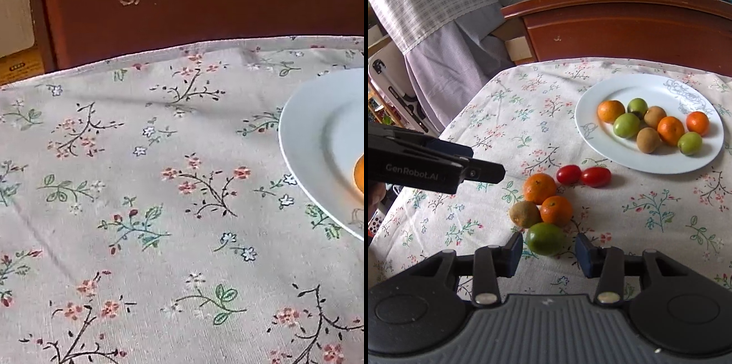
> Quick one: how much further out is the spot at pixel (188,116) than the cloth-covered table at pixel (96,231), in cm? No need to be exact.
6
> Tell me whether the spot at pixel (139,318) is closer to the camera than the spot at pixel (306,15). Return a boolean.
true
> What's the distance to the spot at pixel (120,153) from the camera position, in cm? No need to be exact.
32
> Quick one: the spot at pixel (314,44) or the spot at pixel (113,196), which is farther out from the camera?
spot at pixel (314,44)
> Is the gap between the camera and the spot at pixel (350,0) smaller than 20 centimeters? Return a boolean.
false
